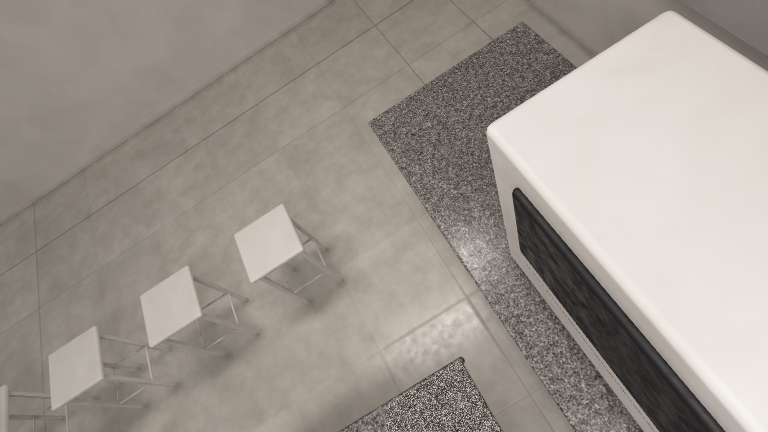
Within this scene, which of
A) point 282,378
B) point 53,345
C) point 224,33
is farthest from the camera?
point 224,33

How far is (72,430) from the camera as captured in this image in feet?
9.995

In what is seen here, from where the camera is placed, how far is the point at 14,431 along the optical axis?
10.499 ft

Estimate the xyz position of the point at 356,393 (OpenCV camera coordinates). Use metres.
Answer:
(-0.158, 1.019, 2.540)

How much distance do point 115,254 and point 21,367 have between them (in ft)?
3.530

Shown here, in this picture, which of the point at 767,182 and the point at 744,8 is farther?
the point at 744,8

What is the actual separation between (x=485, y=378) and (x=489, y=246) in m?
0.982

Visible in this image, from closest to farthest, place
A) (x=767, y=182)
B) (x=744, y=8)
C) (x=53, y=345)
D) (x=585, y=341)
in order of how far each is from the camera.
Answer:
(x=767, y=182)
(x=585, y=341)
(x=744, y=8)
(x=53, y=345)

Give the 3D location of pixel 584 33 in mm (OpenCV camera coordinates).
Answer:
(1328, -1209, 2930)

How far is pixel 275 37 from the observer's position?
4092 mm

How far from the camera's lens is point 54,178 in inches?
163.68

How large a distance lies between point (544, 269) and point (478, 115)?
1.028m

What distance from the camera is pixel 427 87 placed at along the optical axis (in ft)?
7.090

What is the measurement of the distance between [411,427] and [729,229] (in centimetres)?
120.6

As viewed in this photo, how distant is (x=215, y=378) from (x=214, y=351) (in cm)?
21.7

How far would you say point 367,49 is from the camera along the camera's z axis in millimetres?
3671

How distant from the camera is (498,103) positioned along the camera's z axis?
6.539 feet

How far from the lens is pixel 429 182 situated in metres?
1.938

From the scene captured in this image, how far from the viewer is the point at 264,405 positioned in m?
2.685

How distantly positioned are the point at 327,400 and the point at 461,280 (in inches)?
41.34

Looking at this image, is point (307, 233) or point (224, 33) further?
point (224, 33)

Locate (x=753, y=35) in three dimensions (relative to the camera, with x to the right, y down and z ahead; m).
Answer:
(1.438, -0.702, 1.721)

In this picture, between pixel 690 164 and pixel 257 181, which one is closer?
pixel 690 164
